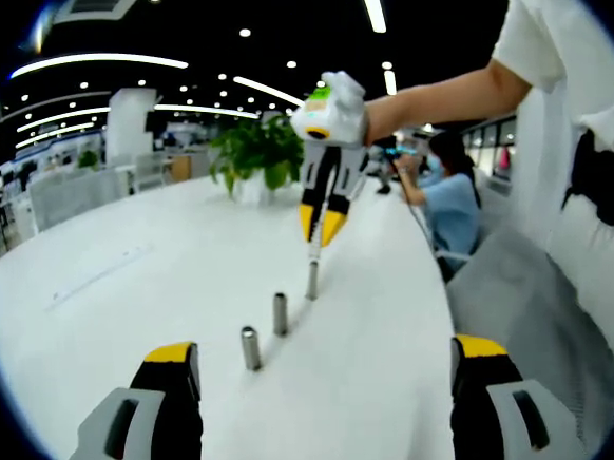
Find the distance between the plant at (255,155) and the camera. (in cm) Tell me briefly.
Answer: It's 64.1 centimeters away.
Depth check: is the point at (276,221) in front of the seated person at (451,208) from the camera's point of view? Write 1 for yes and 0 for no.
Answer: 1
what's the real distance the seated person at (451,208) to the plant at (255,155)
(in cm) Tell me briefly.
Answer: It's about 86.3 centimeters.
Looking at this photo, what's the depth of the point at (356,144), in cm? Tell me briefly.
Answer: Close to 23.6 centimeters.
The point at (192,191) is how far from the camera, in cm? Tell me briefly.
Answer: It's roughly 88.0 centimeters from the lens.
the depth at the point at (279,99), in cm? Tell me briefly.
Answer: It's 544.6 centimeters away.
Compared with the point at (346,101), is the point at (158,191) farther from the camera? Write 1 for yes and 0 for no.
Answer: 1
how far is it the point at (192,191) to the point at (158,191)
(in cm) Tell me briefly.
Answer: Somewhere around 20.1 centimeters.
